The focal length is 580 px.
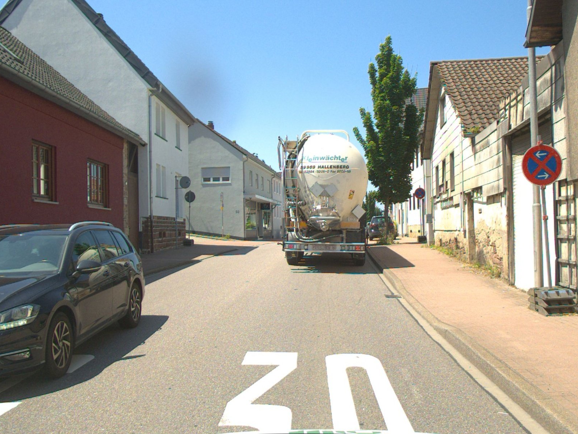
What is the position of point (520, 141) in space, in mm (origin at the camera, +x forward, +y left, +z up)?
(11854, -4757, 1478)

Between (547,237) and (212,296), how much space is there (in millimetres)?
6319

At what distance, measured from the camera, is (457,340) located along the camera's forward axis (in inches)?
284

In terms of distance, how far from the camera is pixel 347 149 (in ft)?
53.2

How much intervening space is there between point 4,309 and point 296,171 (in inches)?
438

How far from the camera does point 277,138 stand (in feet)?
52.1

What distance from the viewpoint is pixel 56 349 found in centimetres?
571

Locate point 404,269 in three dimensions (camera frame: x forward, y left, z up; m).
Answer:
(15.51, -3.09, -1.35)

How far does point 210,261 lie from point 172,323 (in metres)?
13.8

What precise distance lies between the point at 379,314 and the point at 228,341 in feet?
10.0

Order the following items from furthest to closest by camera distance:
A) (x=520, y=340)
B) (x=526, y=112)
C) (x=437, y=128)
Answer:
(x=437, y=128) > (x=526, y=112) > (x=520, y=340)

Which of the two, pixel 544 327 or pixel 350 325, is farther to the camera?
pixel 350 325

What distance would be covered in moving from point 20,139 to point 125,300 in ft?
26.9

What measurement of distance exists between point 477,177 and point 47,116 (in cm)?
1146

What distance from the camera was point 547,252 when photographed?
33.5ft

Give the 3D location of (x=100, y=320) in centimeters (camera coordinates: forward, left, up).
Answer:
(691, 221, -116)

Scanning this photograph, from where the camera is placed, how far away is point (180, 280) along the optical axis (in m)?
14.9

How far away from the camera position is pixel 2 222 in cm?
1327

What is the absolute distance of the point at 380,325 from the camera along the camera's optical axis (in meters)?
8.34

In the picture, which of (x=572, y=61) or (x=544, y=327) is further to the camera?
(x=572, y=61)

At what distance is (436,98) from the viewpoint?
22827 millimetres

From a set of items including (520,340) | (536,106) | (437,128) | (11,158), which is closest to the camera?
(520,340)

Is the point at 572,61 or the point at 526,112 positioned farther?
the point at 526,112
